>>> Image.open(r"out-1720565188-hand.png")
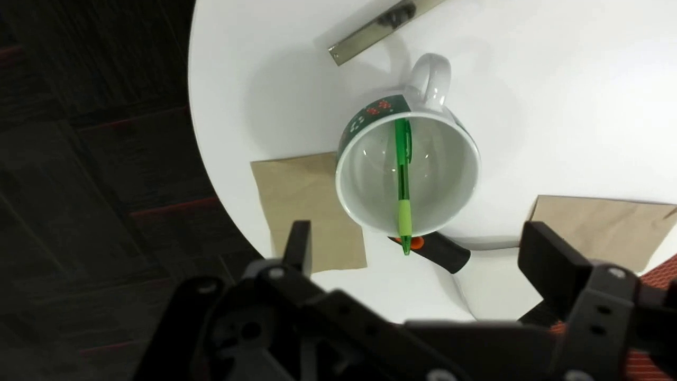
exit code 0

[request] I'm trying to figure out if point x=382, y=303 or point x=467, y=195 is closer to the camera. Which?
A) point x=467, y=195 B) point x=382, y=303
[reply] A) point x=467, y=195
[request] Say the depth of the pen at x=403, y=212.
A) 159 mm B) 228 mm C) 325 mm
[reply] C) 325 mm
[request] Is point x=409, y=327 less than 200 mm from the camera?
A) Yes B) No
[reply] A) Yes
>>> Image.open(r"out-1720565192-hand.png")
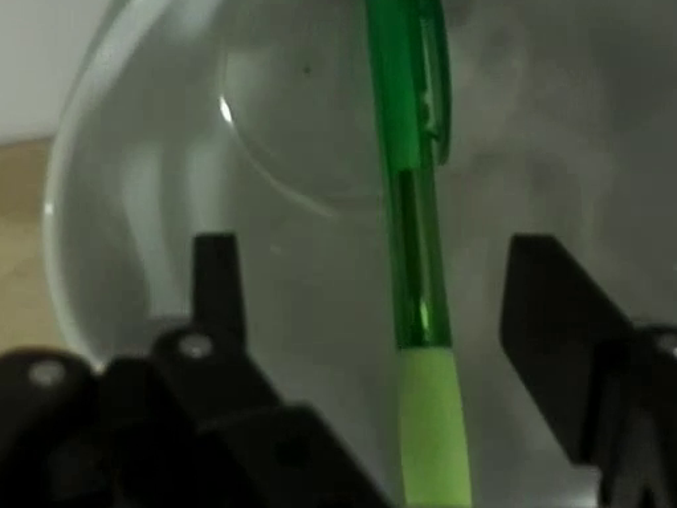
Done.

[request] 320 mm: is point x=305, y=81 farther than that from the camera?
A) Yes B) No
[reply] B) No
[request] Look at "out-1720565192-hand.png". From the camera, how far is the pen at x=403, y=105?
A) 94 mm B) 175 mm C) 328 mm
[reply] B) 175 mm
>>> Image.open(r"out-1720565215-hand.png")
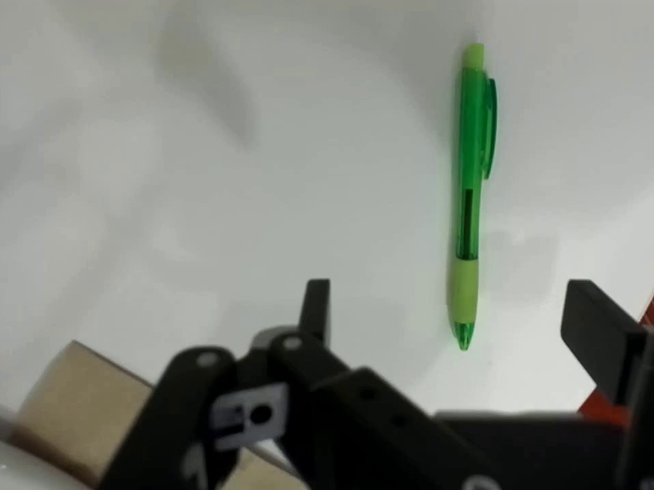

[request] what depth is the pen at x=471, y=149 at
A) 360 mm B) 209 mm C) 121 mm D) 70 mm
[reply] B) 209 mm
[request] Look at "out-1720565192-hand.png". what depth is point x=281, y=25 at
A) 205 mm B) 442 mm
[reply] A) 205 mm
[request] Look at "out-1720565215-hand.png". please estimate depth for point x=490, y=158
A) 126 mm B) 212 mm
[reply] B) 212 mm
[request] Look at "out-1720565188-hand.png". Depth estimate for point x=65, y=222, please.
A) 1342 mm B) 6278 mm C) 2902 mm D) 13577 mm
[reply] A) 1342 mm
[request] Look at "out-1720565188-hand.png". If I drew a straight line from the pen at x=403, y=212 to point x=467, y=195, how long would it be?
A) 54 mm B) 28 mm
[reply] A) 54 mm
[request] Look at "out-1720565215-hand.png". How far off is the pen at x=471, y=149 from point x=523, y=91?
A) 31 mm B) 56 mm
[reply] A) 31 mm
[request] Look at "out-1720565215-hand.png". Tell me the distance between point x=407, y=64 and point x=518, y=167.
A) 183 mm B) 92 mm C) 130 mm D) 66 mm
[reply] D) 66 mm
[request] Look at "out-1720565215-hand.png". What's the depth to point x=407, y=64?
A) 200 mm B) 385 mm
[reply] A) 200 mm
